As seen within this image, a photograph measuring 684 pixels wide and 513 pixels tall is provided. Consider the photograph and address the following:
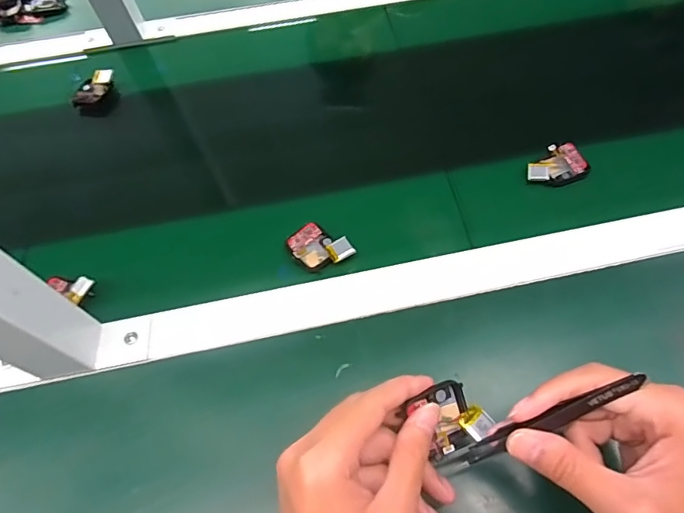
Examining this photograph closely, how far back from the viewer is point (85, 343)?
0.381 meters

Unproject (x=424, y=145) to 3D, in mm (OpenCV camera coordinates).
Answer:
(253, -338, 1361)

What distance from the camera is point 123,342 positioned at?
1.301 feet

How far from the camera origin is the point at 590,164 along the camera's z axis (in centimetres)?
43.8

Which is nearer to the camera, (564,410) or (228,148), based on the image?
(564,410)

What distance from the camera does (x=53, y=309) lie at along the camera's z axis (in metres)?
0.348

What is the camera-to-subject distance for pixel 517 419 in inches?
10.28

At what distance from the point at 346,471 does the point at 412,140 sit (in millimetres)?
1214

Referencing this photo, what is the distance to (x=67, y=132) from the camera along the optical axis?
0.552 meters

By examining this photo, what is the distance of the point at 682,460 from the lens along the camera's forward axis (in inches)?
8.88

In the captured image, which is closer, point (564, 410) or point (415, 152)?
point (564, 410)

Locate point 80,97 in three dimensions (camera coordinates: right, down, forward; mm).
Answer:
(-301, -188, 554)

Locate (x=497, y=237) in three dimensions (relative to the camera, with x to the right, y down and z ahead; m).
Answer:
(0.143, -0.019, 0.415)

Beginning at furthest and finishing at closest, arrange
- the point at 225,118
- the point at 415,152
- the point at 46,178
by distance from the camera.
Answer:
the point at 415,152 > the point at 225,118 > the point at 46,178

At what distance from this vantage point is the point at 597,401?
246 millimetres

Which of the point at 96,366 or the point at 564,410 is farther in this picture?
the point at 96,366

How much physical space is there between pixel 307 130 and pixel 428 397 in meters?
0.772

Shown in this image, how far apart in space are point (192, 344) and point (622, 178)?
1.400 feet

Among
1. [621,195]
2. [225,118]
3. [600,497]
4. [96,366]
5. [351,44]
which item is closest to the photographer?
[600,497]

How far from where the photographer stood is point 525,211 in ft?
1.381

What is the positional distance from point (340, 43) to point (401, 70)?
28.6 centimetres

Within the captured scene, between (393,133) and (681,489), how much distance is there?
1.222 meters

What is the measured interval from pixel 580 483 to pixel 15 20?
0.835 m
